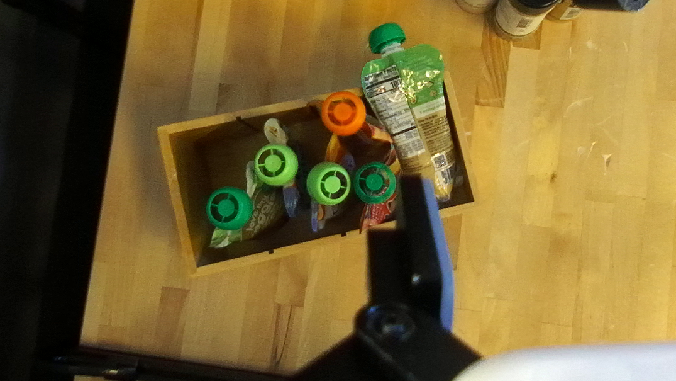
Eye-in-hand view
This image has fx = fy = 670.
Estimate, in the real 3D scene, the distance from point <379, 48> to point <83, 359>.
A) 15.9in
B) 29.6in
A)
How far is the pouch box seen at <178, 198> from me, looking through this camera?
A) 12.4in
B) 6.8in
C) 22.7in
C)
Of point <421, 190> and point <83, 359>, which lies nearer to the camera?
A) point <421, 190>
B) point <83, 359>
A)
